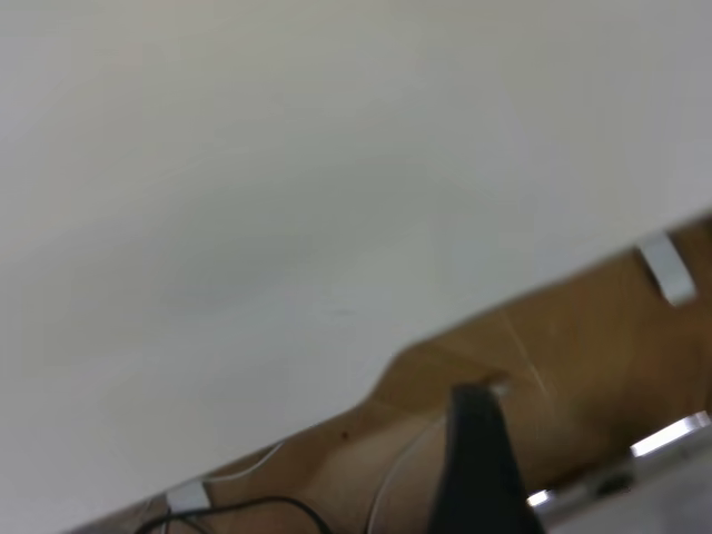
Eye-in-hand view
Q: In this picture, how far from the camera is the white tape strip seen at [665, 272]? I need it in mm. Answer in a sentence.
A: The white tape strip seen at [665, 272] sits about 462 millimeters away.
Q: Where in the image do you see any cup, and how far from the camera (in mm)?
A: I can't see the cup here.
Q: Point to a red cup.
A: I can't tell, because I don't see any red cup.
